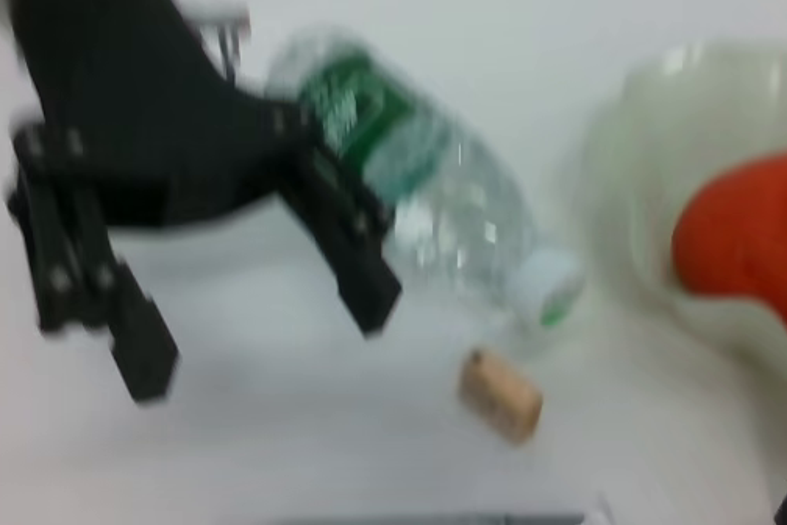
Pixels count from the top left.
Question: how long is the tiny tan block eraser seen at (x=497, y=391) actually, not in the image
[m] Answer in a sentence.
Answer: The actual length of the tiny tan block eraser seen at (x=497, y=391) is close to 0.034 metres.

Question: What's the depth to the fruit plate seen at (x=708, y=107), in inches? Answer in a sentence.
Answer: In this image, the depth of the fruit plate seen at (x=708, y=107) is roughly 19.0 inches.

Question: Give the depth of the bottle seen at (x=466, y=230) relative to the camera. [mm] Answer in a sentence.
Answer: The depth of the bottle seen at (x=466, y=230) is 386 millimetres.

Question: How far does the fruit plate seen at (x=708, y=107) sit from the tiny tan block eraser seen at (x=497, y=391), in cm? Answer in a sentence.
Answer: A straight line from the tiny tan block eraser seen at (x=497, y=391) to the fruit plate seen at (x=708, y=107) would be 21.1 centimetres long.

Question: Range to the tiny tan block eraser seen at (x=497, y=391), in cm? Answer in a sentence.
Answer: Relative to the camera, the tiny tan block eraser seen at (x=497, y=391) sits at a depth of 35.1 centimetres.

